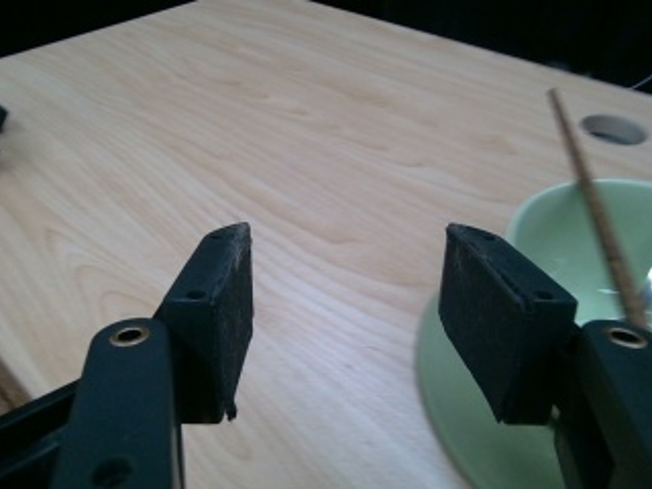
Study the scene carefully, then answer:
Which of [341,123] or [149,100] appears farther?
[149,100]

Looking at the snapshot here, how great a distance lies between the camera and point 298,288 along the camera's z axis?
0.814 ft

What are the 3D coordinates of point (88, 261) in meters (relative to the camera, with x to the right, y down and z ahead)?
(-0.143, 0.010, 0.261)

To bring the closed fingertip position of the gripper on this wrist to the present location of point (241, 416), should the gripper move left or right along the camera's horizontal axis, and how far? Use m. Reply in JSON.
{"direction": "left", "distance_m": 0.043}

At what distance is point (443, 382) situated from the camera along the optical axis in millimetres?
204

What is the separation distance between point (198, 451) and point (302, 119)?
0.28m

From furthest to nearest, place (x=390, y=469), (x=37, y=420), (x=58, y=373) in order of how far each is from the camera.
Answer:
(x=58, y=373), (x=390, y=469), (x=37, y=420)

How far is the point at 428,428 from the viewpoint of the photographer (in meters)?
0.19

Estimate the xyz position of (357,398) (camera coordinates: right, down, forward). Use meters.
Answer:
(0.014, 0.070, 0.202)

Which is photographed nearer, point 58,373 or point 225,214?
point 58,373

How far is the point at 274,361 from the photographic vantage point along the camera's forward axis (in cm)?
21.5

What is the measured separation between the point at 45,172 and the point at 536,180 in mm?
364

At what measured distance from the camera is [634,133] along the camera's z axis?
1.216ft

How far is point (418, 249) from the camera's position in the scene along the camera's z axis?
271 mm

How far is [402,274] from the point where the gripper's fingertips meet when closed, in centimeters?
14.9

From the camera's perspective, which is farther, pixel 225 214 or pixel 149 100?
pixel 149 100

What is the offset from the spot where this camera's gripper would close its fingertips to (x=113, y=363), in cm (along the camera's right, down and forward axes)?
(-3.5, 1.0, -5.2)

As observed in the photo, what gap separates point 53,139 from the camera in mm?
360

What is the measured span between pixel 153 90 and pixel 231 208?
0.676ft

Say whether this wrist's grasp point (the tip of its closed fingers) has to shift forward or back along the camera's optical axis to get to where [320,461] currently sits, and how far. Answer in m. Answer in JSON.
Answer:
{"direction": "forward", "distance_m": 0.070}

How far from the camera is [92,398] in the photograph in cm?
5.5

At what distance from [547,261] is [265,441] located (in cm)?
15.3

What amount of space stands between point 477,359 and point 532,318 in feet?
0.06

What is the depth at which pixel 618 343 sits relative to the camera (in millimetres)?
67

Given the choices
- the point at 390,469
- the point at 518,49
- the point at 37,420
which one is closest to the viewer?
the point at 37,420

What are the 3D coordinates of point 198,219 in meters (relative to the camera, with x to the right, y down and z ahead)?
(-0.084, -0.017, 0.289)

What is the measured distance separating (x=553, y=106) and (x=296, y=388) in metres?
0.34
